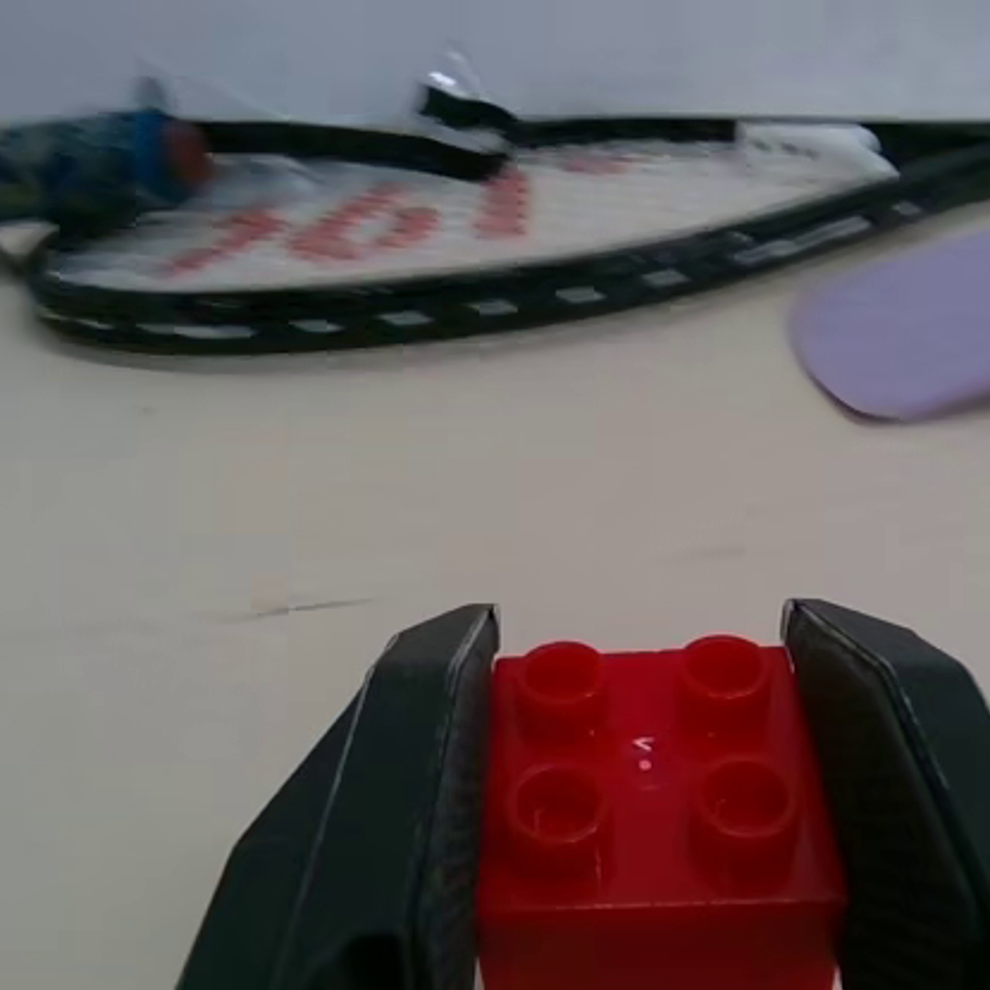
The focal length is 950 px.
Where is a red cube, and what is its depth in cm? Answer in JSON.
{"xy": [654, 881], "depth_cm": 7.5}
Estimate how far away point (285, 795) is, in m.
0.065
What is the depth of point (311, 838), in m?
0.062
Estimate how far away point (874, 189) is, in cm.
37.5
